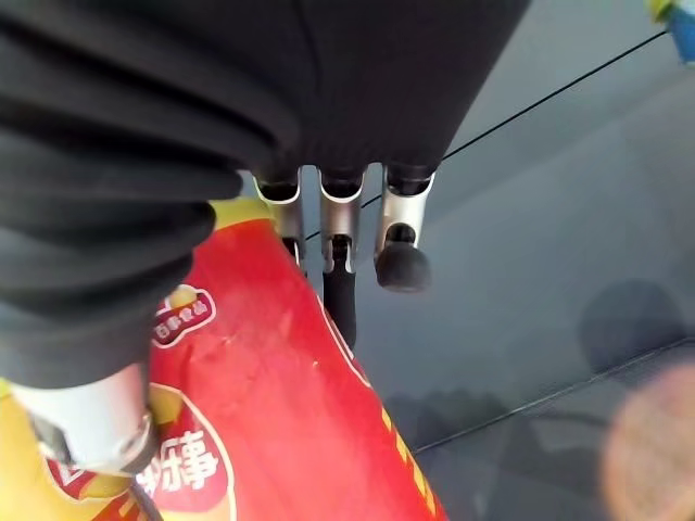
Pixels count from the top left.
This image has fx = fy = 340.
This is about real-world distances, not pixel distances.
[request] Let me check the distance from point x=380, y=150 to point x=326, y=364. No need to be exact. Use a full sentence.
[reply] In the real scene, point x=380, y=150 and point x=326, y=364 are separated by 6cm, point to point.
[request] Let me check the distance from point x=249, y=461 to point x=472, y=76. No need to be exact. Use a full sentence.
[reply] In the real scene, point x=249, y=461 and point x=472, y=76 are separated by 10cm, point to point.
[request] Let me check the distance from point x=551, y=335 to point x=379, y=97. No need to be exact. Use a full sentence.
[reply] In the real scene, point x=551, y=335 and point x=379, y=97 are separated by 28cm, point to point.
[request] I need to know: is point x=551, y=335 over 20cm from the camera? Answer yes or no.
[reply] yes
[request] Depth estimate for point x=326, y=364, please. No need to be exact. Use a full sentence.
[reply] Along the camera's viewing axis, point x=326, y=364 is 10cm out.
